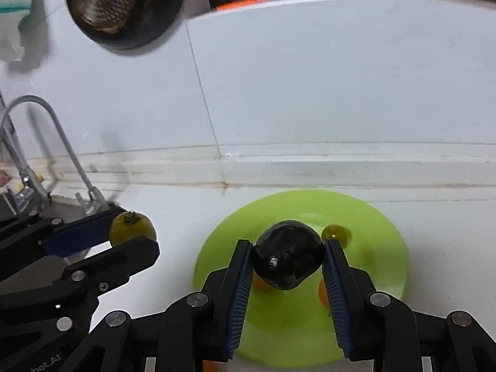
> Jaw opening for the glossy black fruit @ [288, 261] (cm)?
Somewhere near 3.1 cm.
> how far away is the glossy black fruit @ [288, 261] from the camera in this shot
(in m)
The camera is 0.106 m from the glossy black fruit @ [288, 261].
